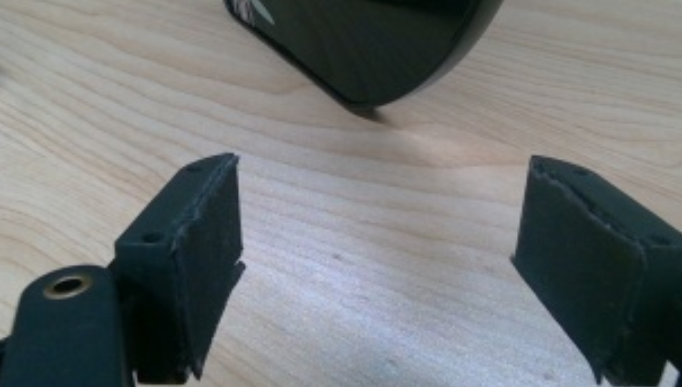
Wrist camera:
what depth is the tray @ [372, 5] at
15.9cm
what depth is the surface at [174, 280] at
7.0cm
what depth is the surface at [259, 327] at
14.5cm
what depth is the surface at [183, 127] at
19.9cm
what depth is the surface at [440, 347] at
13.9cm
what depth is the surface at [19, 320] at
6.0cm
